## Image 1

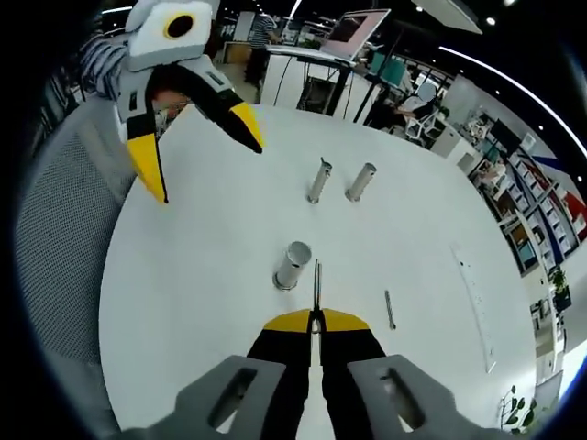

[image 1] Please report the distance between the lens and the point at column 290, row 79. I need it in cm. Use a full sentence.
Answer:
Along the camera's viewing axis, the point at column 290, row 79 is 145.7 centimeters out.
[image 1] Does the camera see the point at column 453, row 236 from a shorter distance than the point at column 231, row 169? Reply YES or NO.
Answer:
NO
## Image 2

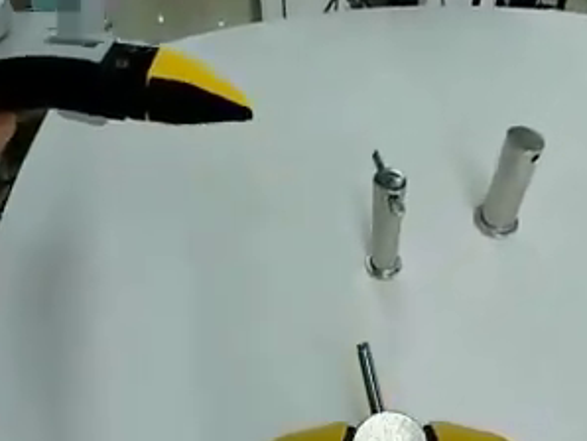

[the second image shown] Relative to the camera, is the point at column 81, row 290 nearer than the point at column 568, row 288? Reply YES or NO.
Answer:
NO
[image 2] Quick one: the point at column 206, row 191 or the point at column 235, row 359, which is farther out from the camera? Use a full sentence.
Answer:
Checking the point at column 235, row 359 against the point at column 206, row 191, the farther from the camera turns out to be the point at column 206, row 191.
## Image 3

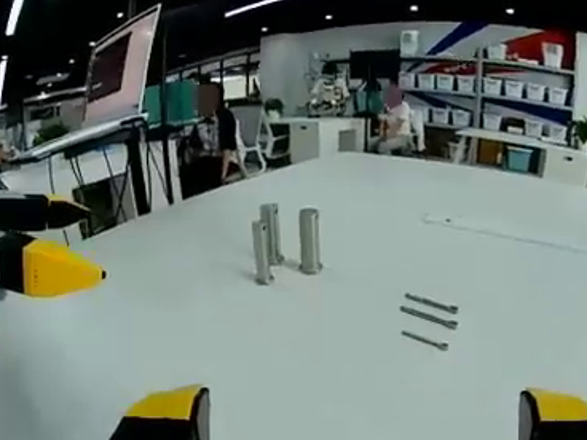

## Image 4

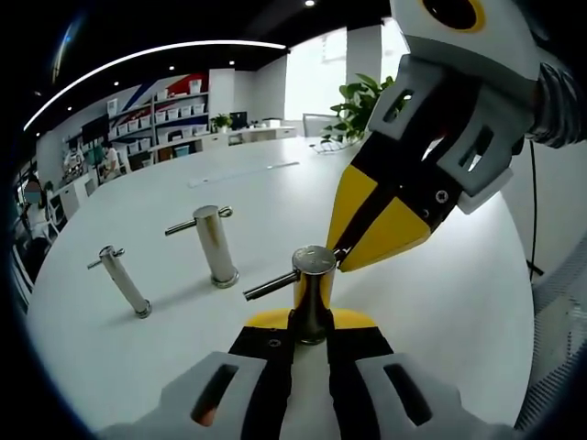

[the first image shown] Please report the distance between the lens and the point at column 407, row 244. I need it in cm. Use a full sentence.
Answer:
The camera is separated from the point at column 407, row 244 by 28.4 centimeters.
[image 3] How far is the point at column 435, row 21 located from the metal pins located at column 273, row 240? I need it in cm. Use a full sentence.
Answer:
Between the point at column 435, row 21 and the metal pins located at column 273, row 240, the distance is 608.5 centimeters.
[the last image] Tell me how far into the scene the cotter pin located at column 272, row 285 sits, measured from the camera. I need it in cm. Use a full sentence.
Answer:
Measured from the camera, the cotter pin located at column 272, row 285 is 7.8 centimeters away.
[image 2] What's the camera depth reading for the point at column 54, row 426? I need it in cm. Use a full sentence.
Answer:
The camera sees the point at column 54, row 426 at a depth of 17.4 centimeters.
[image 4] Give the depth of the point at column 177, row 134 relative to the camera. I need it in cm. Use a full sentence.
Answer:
The distance between the lens and the point at column 177, row 134 is 362.2 centimeters.
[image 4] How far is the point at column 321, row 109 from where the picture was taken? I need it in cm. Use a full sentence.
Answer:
The distance from the camera to the point at column 321, row 109 is 320.9 centimeters.
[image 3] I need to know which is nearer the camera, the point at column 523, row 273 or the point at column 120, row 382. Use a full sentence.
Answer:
Depth-wise, of the point at column 523, row 273 and the point at column 120, row 382, the nearer is the point at column 120, row 382.
